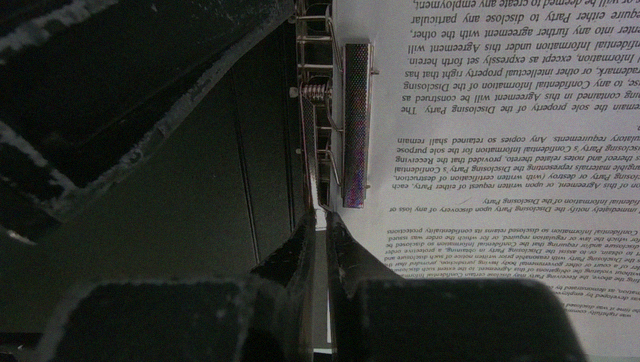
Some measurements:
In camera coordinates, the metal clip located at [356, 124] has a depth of 12.6 centimetres.
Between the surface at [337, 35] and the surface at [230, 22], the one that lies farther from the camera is the surface at [337, 35].
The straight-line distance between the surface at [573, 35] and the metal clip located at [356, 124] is 7.8 centimetres.
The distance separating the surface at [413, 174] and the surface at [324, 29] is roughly 6.9 centimetres.
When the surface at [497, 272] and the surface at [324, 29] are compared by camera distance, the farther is the surface at [497, 272].
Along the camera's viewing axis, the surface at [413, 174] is 13.9 centimetres out.
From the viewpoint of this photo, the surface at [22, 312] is 21.3 centimetres away.
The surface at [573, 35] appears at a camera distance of 10.7 centimetres.
